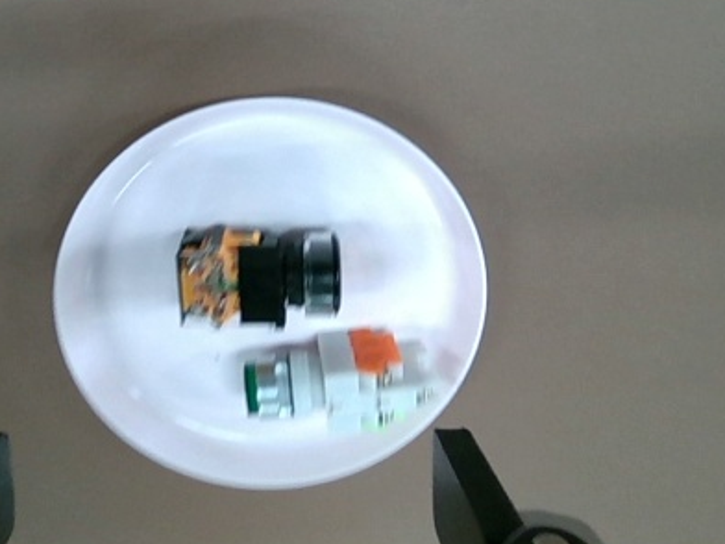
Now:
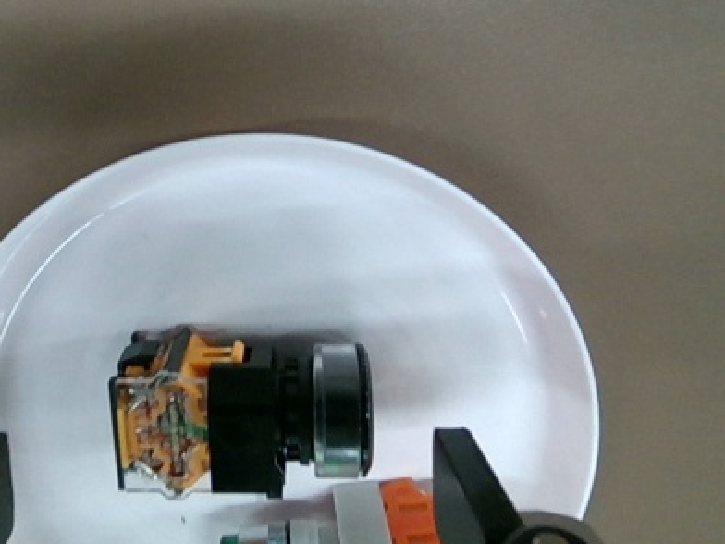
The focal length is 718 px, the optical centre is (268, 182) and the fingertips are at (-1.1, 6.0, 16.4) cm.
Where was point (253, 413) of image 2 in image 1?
[266, 274]
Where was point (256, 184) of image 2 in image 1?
[266, 130]
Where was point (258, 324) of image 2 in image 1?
[267, 222]
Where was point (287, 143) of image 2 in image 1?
[288, 104]
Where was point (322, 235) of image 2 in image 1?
[310, 163]
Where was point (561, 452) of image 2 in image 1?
[465, 307]
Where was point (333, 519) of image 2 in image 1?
[317, 351]
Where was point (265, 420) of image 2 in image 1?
[274, 278]
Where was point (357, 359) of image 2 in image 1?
[332, 244]
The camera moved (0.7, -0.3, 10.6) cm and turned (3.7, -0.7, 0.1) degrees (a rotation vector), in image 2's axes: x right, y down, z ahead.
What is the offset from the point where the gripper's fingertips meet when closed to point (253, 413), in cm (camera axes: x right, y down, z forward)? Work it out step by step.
Match in image 1: (266, 274)
Lens distortion: small
Without the rotation = (266, 274) rotated by (-3.7, 0.7, -0.1) degrees = (275, 322)
Shift in y = 322 - 413 = -91 px
Pixels from centre = 322 - 182 = 140 px
Depth = (focal length · move down - pixels from centre · move ahead) / shift = (718 · (-0.3) - 140 · 10.6) / (-91) = (-215.4 - 1484) / (-91) = -1699.4 / (-91) = 18.7 cm
Right of the camera = (x - centre x) · depth / focal length = (253 - 268) · 18.7 / 718 = -0.4 cm
Down from the camera = (y - centre y) · depth / focal length = (413 - 182) · 18.7 / 718 = 6.0 cm
From the fingertips = (right, down, depth) - fingertips = (-0.4, 6.0, 18.7) - (-1.1, 6.0, 16.4) = (0.7, 0.0, 2.3) cm
Between the fingers? no
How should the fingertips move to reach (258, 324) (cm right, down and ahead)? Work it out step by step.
Match in image 1: (267, 222)
Lens distortion: small
Without the rotation = (267, 222) rotated by (-3.7, 0.7, -0.1) degrees = (276, 269)
Shift in y = 269 - 324 = -55 px
Pixels from centre = 269 - 182 = 87 px
Depth = (focal length · move down - pixels from centre · move ahead) / shift = (718 · (-0.3) - 87 · 10.6) / (-55) = (-215.4 - 922.2) / (-55) = -1137.6 / (-55) = 20.7 cm
Right of the camera = (x - centre x) · depth / focal length = (258 - 268) · 20.7 / 718 = -0.3 cm
Down from the camera = (y - centre y) · depth / focal length = (324 - 182) · 20.7 / 718 = 4.1 cm
From the fingertips = (right, down, depth) - fingertips = (-0.3, 4.1, 20.7) - (-1.1, 6.0, 16.4) = (0.8, -1.9, 4.3) cm
Between the fingers? no
